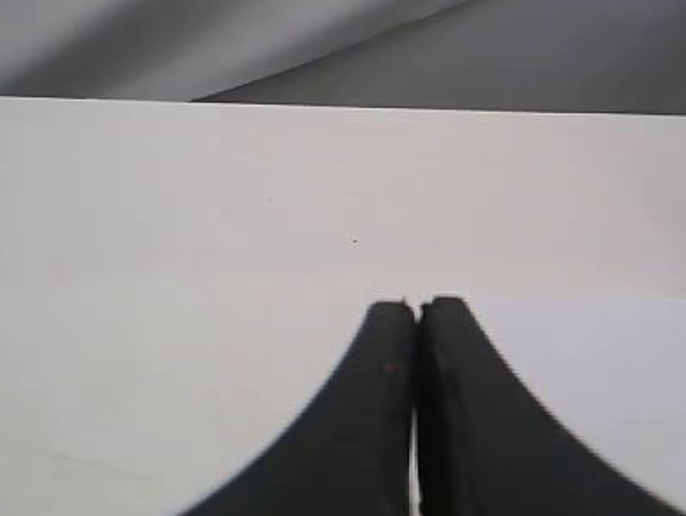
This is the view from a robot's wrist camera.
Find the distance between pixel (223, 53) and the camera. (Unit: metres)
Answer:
0.98 m
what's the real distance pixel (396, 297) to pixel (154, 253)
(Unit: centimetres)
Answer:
15 cm
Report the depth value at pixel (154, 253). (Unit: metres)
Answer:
0.52 m
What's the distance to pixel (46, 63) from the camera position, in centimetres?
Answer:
93 cm
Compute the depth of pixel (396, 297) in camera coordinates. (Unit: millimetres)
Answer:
496 mm
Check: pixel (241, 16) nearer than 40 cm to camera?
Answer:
no
